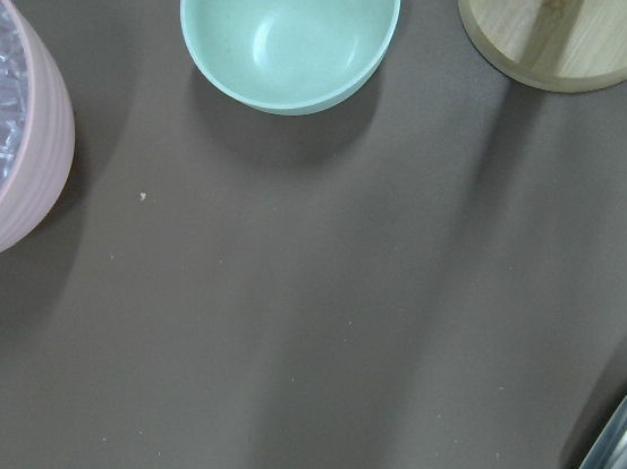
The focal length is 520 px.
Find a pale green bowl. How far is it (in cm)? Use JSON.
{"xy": [287, 57], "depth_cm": 36.5}
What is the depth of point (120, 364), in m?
0.368
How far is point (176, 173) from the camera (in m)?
0.375
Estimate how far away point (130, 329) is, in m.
0.369
